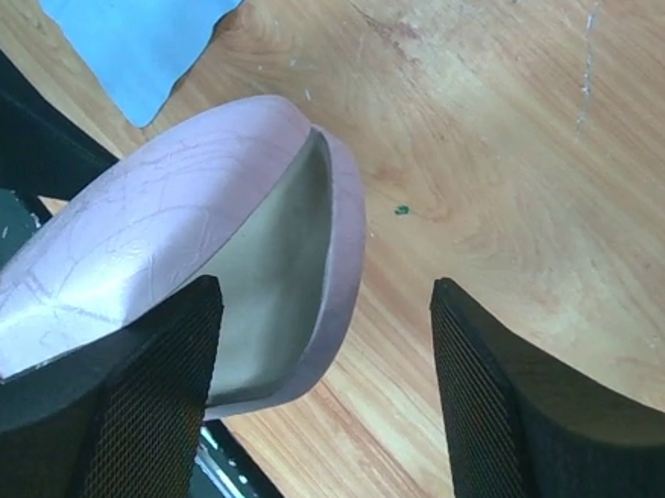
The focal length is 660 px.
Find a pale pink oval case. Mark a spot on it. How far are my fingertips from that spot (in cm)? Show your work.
Where the fingertips would meet: pixel (324, 290), depth ≈ 14.9 cm
Pale pink oval case: pixel (230, 204), depth ≈ 14.1 cm
Forward = object depth − fingertip depth = 14.1 − 14.9 = -0.8 cm
Right of the fingertips ≈ -2.0 cm
Down from the fingertips ≈ -2.0 cm
Total distance = √(forward² + right² + down²) = √((-0.8)² + (-2.0)² + (-2.0)²) = 2.9 cm
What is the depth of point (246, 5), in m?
0.264
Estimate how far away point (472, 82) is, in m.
0.227
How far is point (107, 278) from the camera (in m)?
0.137
